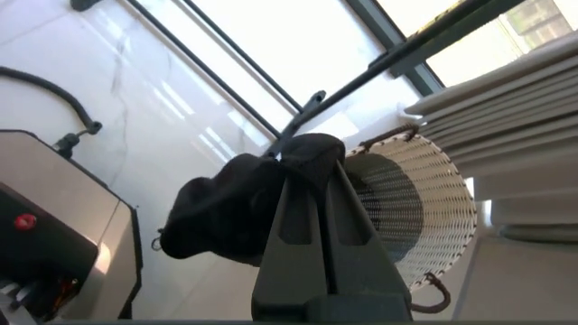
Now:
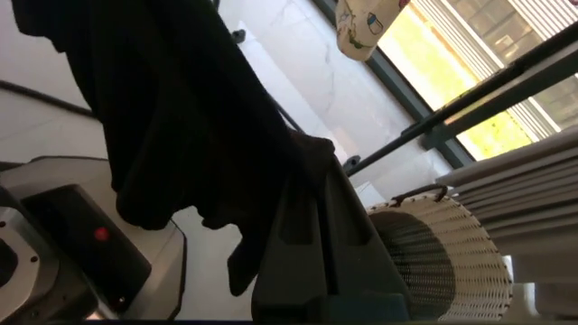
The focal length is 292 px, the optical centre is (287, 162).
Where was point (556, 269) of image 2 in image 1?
[513, 186]
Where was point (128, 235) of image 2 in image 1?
[62, 217]
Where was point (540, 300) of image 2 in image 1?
[495, 213]
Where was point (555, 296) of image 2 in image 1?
[509, 209]
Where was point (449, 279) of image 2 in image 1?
[417, 213]
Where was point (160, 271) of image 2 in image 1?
[108, 251]
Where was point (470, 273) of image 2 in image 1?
[438, 206]
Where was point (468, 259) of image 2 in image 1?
[436, 193]
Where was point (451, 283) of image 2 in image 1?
[419, 217]
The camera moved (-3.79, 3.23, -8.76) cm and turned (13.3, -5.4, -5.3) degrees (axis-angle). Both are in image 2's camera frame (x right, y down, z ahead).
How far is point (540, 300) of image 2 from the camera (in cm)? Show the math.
Match in image 1: (495, 213)
Lens distortion: small
With the camera's turn undone = (495, 213) rotated by (-13.3, 5.4, 5.3) degrees = (550, 319)
Parallax in y = 319 − 300 = 19 px
Pixels from centre = 319 − 162 = 157 px
Depth = (focal length × move down − pixels from centre × move ahead) / parallax = (292 × 3.23 − 157 × (-8.76)) / 19 = (943.16 − (-1375.32)) / 19 = 2318.48 / 19 = 122.0 cm
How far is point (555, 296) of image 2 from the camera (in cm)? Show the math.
Match in image 1: (509, 209)
Lens distortion: small
With the camera's turn undone = (509, 209) rotated by (-13.3, 5.4, 5.3) degrees = (567, 316)
Parallax in y = 316 − 296 = 20 px
Pixels from centre = 316 − 162 = 154 px
Depth = (focal length × move down − pixels from centre × move ahead) / parallax = (292 × 3.23 − 154 × (-8.76)) / 20 = (943.16 − (-1349.04)) / 20 = 2292.2 / 20 = 114.6 cm
